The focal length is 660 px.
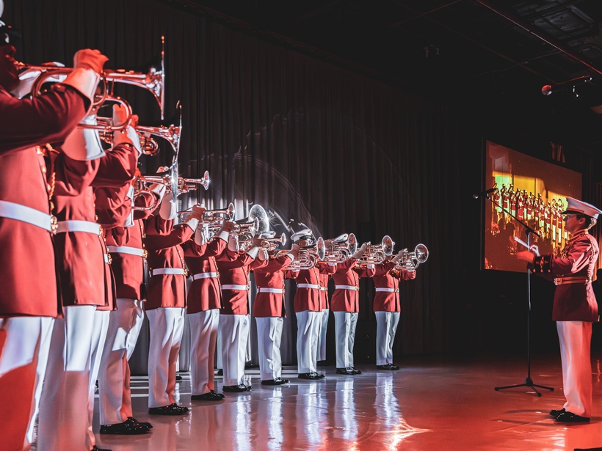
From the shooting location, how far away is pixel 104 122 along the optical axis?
3.12 metres

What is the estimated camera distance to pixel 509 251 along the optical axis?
563 inches

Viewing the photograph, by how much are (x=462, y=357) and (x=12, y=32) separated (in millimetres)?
11766

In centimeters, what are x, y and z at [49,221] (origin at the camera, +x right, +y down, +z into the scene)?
(-89, -2, 233)

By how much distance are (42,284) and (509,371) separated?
8.91 m

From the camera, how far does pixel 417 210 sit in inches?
533

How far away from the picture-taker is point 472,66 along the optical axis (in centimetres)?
1313

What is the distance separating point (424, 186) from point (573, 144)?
5.91m

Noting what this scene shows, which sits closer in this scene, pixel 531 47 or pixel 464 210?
pixel 531 47

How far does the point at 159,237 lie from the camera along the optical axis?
5.01 metres

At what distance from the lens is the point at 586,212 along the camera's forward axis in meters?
5.72

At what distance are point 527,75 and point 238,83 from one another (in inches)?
267

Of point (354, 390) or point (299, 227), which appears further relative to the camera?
point (299, 227)

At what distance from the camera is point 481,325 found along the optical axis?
14.8 m

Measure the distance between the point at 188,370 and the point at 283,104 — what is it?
4593 millimetres

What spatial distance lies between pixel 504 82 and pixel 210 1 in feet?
23.4

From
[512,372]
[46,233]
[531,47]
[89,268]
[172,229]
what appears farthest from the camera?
[531,47]

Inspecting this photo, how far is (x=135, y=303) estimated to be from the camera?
179 inches

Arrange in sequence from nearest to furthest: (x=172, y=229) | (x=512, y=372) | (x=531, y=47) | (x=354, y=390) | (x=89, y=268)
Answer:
1. (x=89, y=268)
2. (x=172, y=229)
3. (x=354, y=390)
4. (x=512, y=372)
5. (x=531, y=47)

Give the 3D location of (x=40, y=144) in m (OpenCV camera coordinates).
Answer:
(-0.85, -0.26, 2.14)

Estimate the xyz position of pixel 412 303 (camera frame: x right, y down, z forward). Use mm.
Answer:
(2228, 1559, 13264)

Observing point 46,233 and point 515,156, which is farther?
point 515,156

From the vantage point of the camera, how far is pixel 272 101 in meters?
10.7
